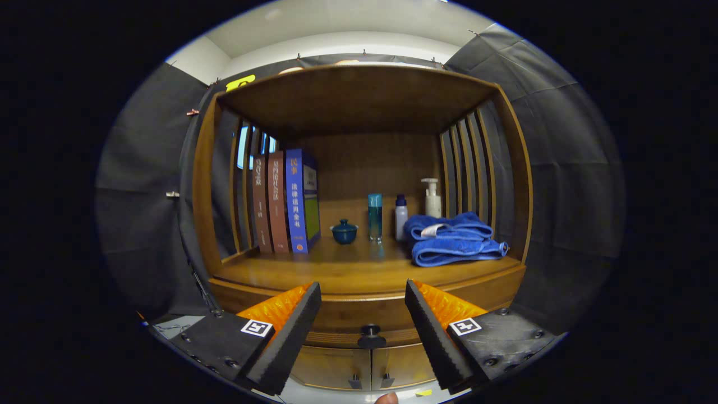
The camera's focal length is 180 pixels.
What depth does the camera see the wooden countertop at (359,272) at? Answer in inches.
11.2 inches.
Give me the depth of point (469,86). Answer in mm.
I'd say 242 millimeters.
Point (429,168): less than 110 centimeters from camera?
Yes.
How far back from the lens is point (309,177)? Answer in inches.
I'd say 18.4 inches.
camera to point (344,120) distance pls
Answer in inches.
About 18.2 inches from the camera.
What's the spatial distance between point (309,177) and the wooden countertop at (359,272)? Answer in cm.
It's about 31.2 centimeters.
